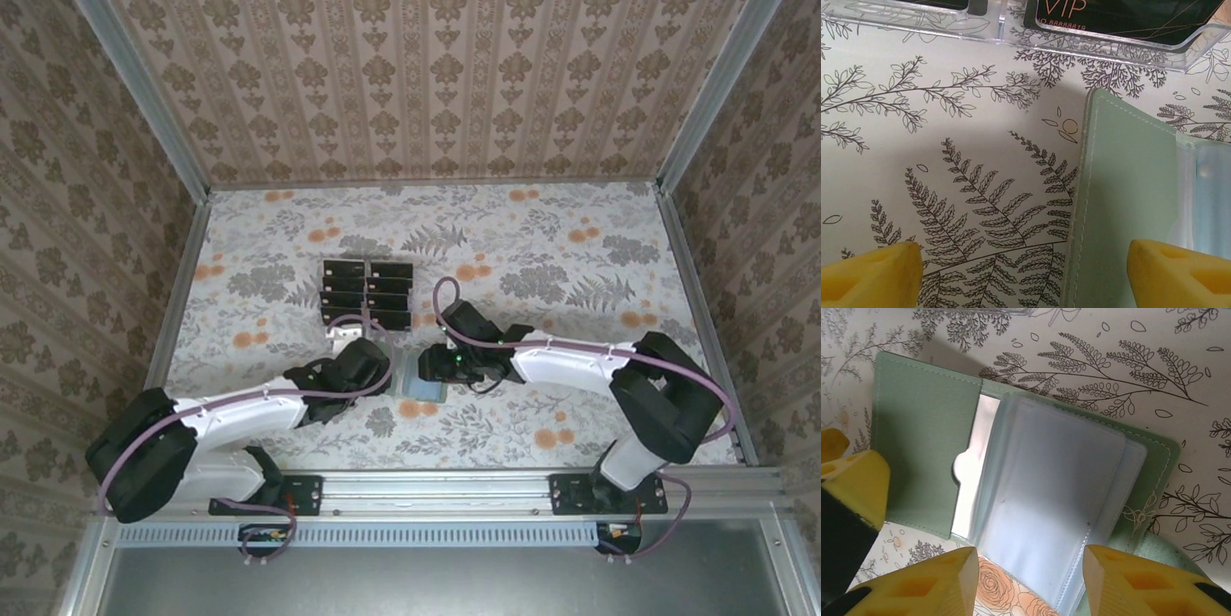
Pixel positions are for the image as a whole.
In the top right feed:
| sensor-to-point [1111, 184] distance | 10.8 centimetres |
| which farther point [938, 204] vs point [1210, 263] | point [938, 204] |
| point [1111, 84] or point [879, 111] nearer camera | point [879, 111] |
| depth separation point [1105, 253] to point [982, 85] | 3.2 centimetres |
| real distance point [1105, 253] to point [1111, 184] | 2.4 centimetres |
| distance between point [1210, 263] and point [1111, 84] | 9.3 centimetres |
